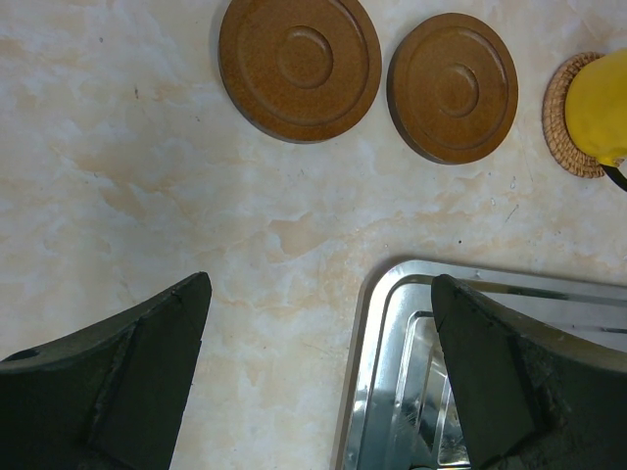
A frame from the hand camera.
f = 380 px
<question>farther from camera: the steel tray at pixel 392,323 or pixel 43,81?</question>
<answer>steel tray at pixel 392,323</answer>
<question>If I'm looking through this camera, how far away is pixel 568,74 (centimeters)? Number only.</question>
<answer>31.8</answer>
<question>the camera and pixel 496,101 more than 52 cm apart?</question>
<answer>No.</answer>
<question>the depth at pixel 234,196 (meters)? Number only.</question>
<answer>0.254</answer>
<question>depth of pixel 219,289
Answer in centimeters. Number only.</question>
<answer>25.6</answer>
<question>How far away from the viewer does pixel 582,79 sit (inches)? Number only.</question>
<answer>12.0</answer>
